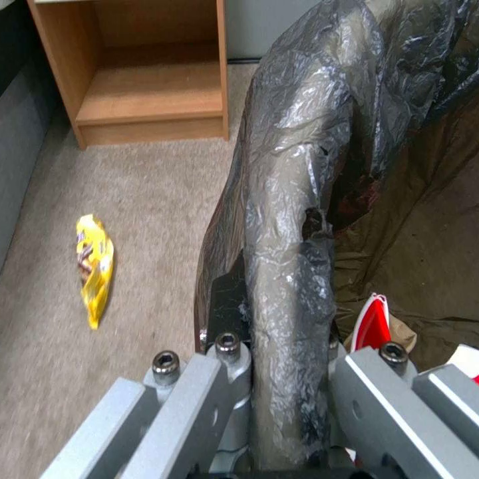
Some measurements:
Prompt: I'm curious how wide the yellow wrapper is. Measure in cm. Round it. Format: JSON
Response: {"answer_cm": 7}

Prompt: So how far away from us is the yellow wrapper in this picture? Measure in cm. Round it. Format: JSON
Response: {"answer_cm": 62}

